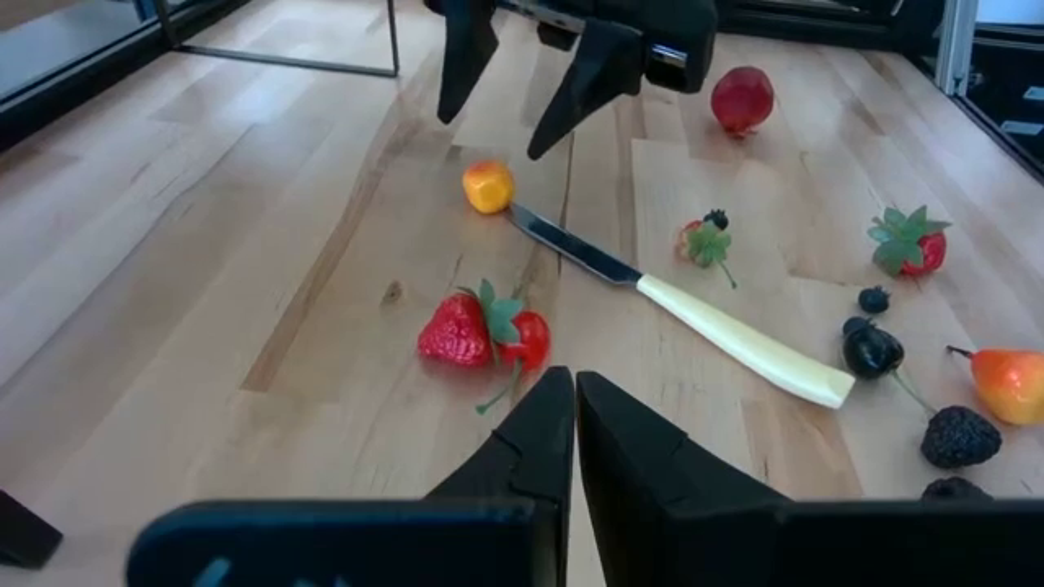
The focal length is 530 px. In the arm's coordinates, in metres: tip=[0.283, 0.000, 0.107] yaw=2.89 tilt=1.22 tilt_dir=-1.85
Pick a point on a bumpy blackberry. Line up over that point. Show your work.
Bumpy blackberry: pixel (961, 436)
Where the gripper would land: below the image
Error right in the image ~ 0.176 m
Error up in the image ~ 0.058 m
Image right, in the arm's axes = (cos(yaw), sin(yaw)) = (cos(2.89), sin(2.89)) = (-0.969, 0.249)
Image up, in the arm's axes = (-sin(yaw), cos(yaw)) = (-0.249, -0.969)
Move = error right * image right + error up * image up = 0.176 * (-0.969, 0.249) + 0.058 * (-0.249, -0.969) = (-0.185, -0.012) m
Goal = tip + move = (0.283, 0.000) + (-0.185, -0.012) = (0.098, -0.012) m
Length of the move = sqrt((-0.185)**2 + (-0.012)**2) = 0.185 m
Already lined up (within 0.02 m)? 0.185 >= 0.02, so no
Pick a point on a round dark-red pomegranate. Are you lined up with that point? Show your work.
Round dark-red pomegranate: pixel (743, 98)
Where the gripper would land: below the image
Error right in the image ~ 0.158 m
Error up in the image ~ 0.337 m
Image right, in the arm's axes = (cos(yaw), sin(yaw)) = (cos(2.89), sin(2.89)) = (-0.969, 0.249)
Image up, in the arm's axes = (-sin(yaw), cos(yaw)) = (-0.249, -0.969)
Move = error right * image right + error up * image up = 0.158 * (-0.969, 0.249) + 0.337 * (-0.249, -0.969) = (-0.237, -0.287) m
Goal = tip + move = (0.283, 0.000) + (-0.237, -0.287) = (0.046, -0.287) m
Length of the move = sqrt((-0.237)**2 + (-0.287)**2) = 0.372 m
Lined up (within 0.02 m)? 0.372 >= 0.02, so no
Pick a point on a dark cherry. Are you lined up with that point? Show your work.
Dark cherry: pixel (868, 346)
Where the gripper would land: below the image
Error right in the image ~ 0.156 m
Error up in the image ~ 0.102 m
Image right, in the arm's axes = (cos(yaw), sin(yaw)) = (cos(2.89), sin(2.89)) = (-0.969, 0.249)
Image up, in the arm's axes = (-sin(yaw), cos(yaw)) = (-0.249, -0.969)
Move = error right * image right + error up * image up = 0.156 * (-0.969, 0.249) + 0.102 * (-0.249, -0.969) = (-0.177, -0.060) m
Goal = tip + move = (0.283, 0.000) + (-0.177, -0.060) = (0.106, -0.060) m
Length of the move = sqrt((-0.177)**2 + (-0.060)**2) = 0.187 m
Lined up (within 0.02 m)? 0.187 >= 0.02, so no
